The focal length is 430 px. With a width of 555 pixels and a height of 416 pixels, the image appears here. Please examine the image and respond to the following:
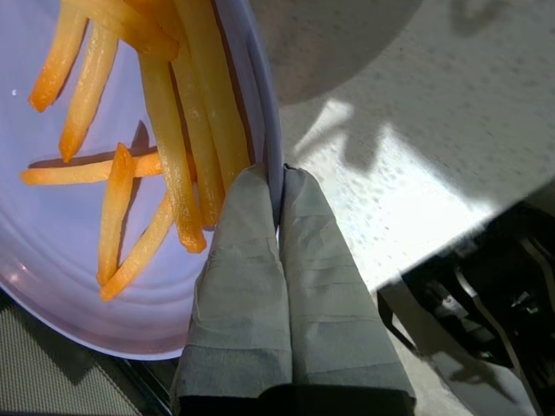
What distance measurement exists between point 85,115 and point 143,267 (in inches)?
2.65

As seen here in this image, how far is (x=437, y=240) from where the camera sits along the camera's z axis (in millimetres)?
227

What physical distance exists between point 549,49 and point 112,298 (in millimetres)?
203

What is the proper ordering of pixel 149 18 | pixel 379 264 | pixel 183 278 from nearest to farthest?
pixel 149 18 < pixel 183 278 < pixel 379 264

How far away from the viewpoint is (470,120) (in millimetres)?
195

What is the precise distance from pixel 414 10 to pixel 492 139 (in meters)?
0.065

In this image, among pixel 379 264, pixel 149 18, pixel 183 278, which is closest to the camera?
pixel 149 18

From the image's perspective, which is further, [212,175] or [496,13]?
[496,13]

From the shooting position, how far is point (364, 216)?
0.238m

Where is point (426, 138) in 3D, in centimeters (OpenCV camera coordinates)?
(6.8, -3.2, 20.6)

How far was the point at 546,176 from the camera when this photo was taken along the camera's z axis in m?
0.194

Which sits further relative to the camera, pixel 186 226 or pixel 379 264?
pixel 379 264

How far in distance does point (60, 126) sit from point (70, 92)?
0.061 ft

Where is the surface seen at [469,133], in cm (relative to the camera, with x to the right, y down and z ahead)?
(8.4, -3.3, 19.8)

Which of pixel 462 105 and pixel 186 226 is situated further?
pixel 462 105

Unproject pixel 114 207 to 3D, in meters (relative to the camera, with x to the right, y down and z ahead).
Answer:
(-0.065, 0.000, 0.165)

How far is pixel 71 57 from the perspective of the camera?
163mm

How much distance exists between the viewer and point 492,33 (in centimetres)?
17.8

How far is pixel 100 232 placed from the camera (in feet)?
0.565

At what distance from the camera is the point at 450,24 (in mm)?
182

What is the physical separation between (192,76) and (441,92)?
123mm

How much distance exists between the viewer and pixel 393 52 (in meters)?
0.195

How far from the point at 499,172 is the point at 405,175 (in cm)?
4.0
